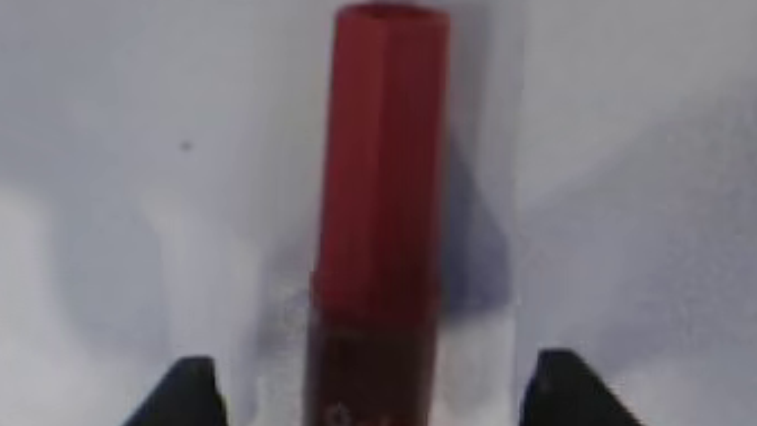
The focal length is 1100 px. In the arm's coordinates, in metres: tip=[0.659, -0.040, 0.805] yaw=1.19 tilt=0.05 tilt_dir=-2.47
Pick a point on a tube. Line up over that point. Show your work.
Tube: pixel (375, 402)
Going straight down, the gripper lands at: (368, 385)
Offset right in the image ≈ 0.001 m
Offset up in the image ≈ 0.003 m
Image right, in the arm's axes = (cos(yaw), sin(yaw)) = (cos(1.19), sin(1.19)) = (0.372, 0.928)
Image up, in the arm's axes = (-sin(yaw), cos(yaw)) = (-0.928, 0.372)
Move = offset right · image right + offset up · image up = 0.001 · (0.372, 0.928) + 0.003 · (-0.928, 0.372) = (-0.002, 0.002) m
Goal = tip + move = (0.659, -0.040) + (-0.002, 0.002) = (0.657, -0.038) m
Length of the move = √((-0.002)² + 0.002²) = 0.003 m
Already lined up (within 0.02 m)? 0.003 < 0.02, so yes
